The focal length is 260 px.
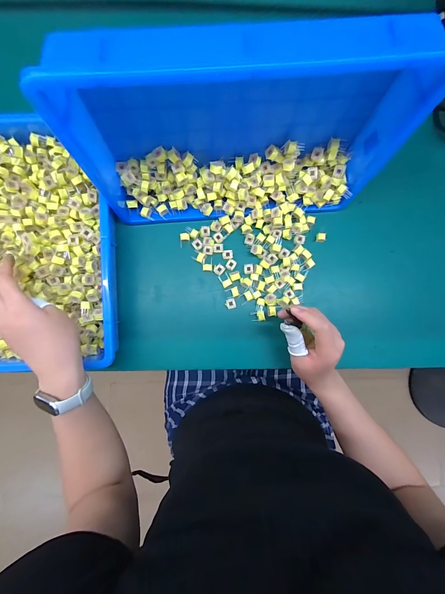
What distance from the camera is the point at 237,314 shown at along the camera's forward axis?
433mm

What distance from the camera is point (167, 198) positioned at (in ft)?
1.346

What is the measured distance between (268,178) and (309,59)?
0.436 feet

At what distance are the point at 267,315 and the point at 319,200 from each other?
0.198 metres

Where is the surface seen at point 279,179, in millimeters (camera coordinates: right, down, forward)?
(84, -172, 384)

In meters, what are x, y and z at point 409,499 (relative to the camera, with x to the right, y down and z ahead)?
(0.250, 0.269, 0.350)

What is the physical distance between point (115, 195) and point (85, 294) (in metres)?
0.154

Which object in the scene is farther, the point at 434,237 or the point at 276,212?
the point at 434,237

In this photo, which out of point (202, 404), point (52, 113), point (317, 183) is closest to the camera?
point (52, 113)

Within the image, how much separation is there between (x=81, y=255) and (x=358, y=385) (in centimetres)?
128.4

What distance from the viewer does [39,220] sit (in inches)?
15.04

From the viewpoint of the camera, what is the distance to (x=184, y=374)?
58.3cm

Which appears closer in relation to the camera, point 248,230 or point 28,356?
point 28,356

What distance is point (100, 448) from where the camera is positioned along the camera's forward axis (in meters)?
0.366

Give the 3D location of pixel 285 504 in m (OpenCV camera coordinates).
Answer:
(0.079, 0.261, 0.330)

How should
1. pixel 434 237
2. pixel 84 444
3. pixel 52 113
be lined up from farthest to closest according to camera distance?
pixel 434 237, pixel 84 444, pixel 52 113

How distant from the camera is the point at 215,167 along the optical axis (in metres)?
0.361

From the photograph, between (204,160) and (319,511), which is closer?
(319,511)

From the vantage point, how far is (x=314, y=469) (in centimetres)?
33.7

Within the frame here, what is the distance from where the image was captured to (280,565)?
29.8cm

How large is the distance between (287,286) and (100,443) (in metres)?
0.359

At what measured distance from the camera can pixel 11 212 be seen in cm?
38.0

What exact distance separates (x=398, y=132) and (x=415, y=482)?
0.460m
